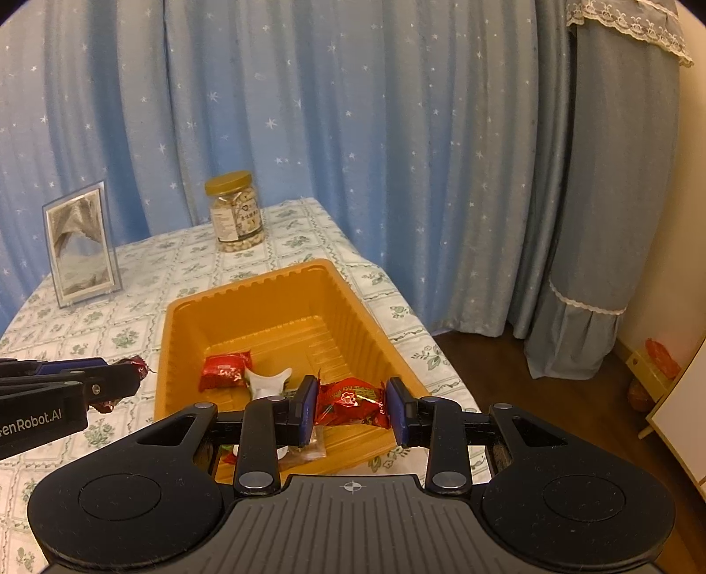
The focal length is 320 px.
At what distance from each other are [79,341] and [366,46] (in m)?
0.957

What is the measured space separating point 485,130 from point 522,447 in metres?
1.171

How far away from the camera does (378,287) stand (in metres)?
0.471

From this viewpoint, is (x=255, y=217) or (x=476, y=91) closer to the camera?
(x=255, y=217)

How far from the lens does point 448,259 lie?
1.221 m

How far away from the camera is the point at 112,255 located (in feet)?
1.623

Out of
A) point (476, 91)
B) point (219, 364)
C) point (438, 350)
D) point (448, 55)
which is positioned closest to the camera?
point (219, 364)

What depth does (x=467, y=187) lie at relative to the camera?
3.524 feet

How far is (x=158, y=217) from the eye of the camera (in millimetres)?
738

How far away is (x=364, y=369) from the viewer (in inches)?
12.31

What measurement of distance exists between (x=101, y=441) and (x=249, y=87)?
0.802 meters

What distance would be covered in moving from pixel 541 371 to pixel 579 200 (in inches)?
27.89

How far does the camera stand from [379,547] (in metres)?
0.041

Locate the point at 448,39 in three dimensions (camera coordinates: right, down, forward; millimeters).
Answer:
(281, -775, 704)

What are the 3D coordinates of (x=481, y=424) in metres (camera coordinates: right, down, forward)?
(0.036, 0.033, 0.084)

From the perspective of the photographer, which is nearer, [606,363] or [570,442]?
[570,442]

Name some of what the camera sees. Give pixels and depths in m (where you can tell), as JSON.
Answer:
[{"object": "grey lace-trimmed drape", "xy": [618, 199]}, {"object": "brown wood floor", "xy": [552, 398], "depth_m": 1.129}]

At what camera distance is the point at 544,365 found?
1.182 metres
